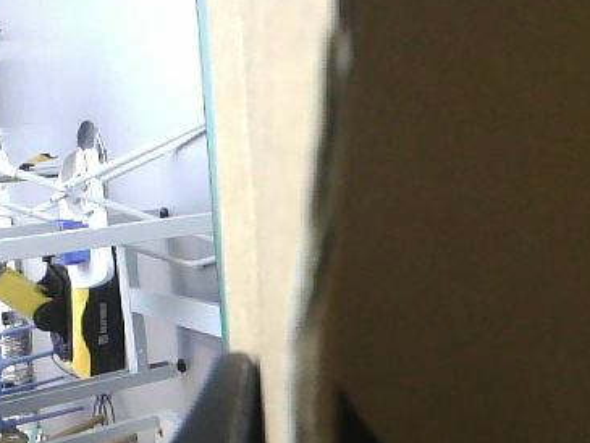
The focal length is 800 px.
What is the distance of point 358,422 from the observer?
3.72 inches

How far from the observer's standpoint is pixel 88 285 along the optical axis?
8.549 feet

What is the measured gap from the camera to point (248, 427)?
3.70 inches

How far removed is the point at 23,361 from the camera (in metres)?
3.614
